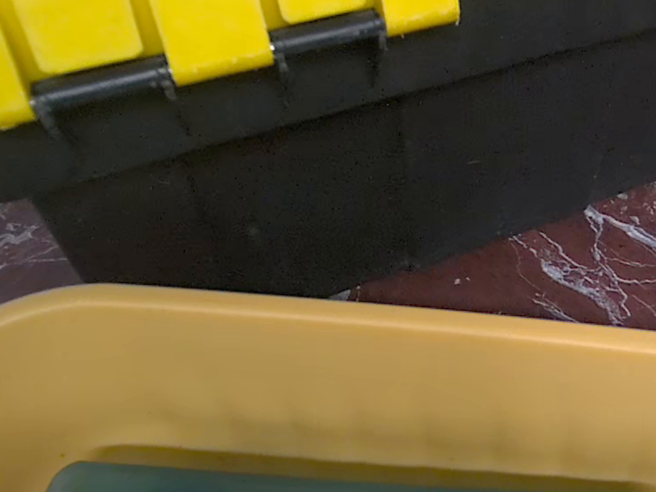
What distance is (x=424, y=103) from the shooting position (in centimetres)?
19.6

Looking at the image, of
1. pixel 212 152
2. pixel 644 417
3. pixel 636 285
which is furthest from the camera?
pixel 636 285

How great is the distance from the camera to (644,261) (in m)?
0.26

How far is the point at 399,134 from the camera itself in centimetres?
20.3

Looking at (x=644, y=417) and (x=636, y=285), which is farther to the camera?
(x=636, y=285)

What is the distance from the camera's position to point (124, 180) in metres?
0.19

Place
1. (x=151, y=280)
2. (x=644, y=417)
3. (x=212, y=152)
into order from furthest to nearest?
(x=151, y=280) > (x=212, y=152) > (x=644, y=417)

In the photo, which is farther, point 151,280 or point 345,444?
point 151,280

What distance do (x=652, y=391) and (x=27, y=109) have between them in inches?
6.69

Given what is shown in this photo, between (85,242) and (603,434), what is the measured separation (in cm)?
16.9

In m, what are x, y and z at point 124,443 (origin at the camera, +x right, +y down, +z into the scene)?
(-0.066, 0.062, 0.218)

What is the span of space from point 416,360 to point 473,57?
0.09 metres

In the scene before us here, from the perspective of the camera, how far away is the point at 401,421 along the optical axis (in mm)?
187

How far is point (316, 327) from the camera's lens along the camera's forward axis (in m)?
0.17

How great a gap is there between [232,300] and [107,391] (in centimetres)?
5.6

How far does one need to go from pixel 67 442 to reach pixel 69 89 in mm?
119

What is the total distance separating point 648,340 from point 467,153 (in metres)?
0.10

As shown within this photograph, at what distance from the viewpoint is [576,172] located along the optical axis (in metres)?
0.25

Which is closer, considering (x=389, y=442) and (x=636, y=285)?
(x=389, y=442)

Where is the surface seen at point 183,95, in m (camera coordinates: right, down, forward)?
(-0.035, -0.036, 0.159)

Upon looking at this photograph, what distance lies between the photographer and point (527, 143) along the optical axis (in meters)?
0.23

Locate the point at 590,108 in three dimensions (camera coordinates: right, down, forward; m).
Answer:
(0.106, -0.052, 0.223)

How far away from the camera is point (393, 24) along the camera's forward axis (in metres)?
0.15
